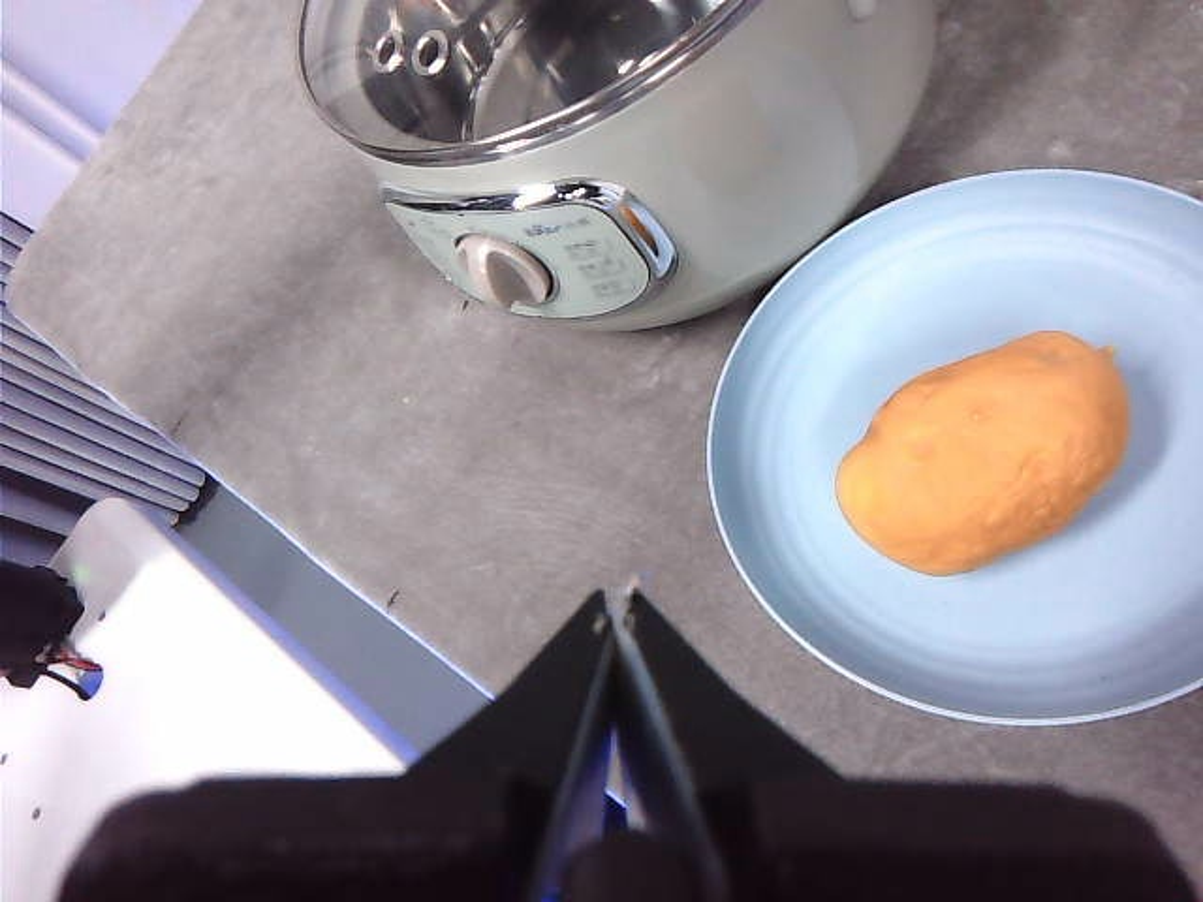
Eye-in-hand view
- Suppose the camera sits at the origin with axes x right, y down, z forward. Where, in centimeters, is the potato?
= (11.0, 0.2, 25.2)
- Assuming the axes x right, y down, z forward, what is the location of the steamer in centimeters relative to the camera?
= (4.8, -10.2, 29.4)
